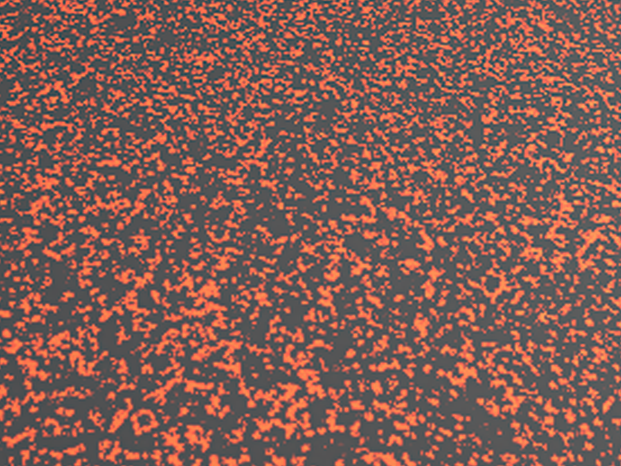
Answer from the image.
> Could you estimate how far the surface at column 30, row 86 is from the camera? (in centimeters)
Approx. 37.9cm.
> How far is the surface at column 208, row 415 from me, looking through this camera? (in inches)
Approx. 10.6in.
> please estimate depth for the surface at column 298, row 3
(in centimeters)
Approx. 45.5cm.
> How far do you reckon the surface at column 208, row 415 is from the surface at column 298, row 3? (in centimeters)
Approx. 26.8cm.
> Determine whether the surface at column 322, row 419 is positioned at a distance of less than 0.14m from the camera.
No.
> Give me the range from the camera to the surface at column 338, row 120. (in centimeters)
Approx. 38.7cm.
